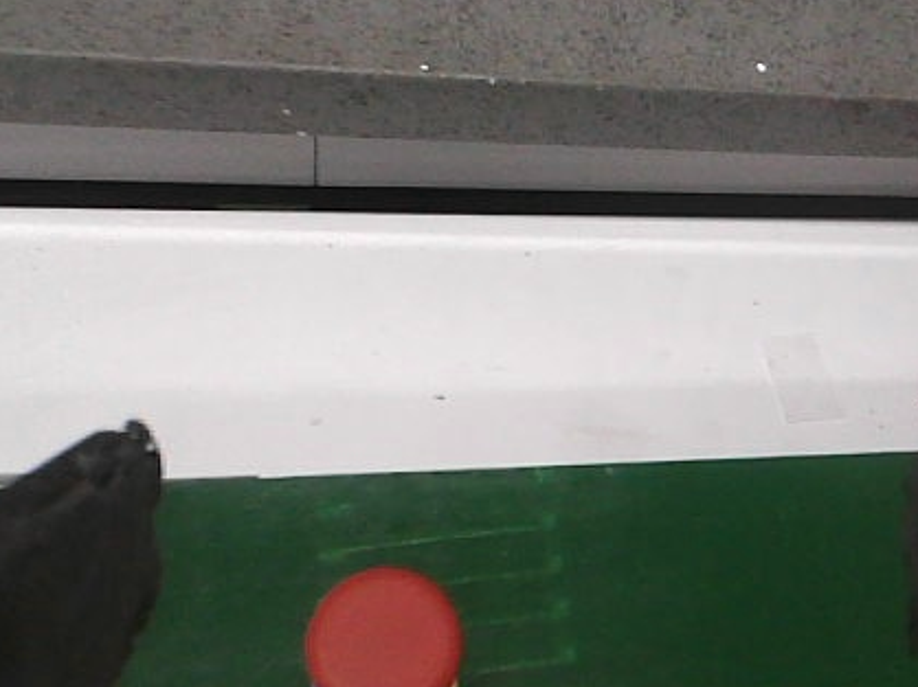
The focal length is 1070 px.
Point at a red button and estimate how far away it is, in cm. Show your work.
Location: (383, 644)
Opposite edges: (306, 646), (462, 646)
Apparent size = 462 - 306 = 156 px
Real size ≈ 4.0 cm
Depth = focal length × real size / apparent size = 1070 × 4.0 / 156 = 27.4 cm
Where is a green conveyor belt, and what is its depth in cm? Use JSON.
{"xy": [690, 659], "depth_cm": 34.6}
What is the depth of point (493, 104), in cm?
47.5
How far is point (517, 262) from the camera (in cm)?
52.5
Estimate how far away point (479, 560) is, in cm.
35.5
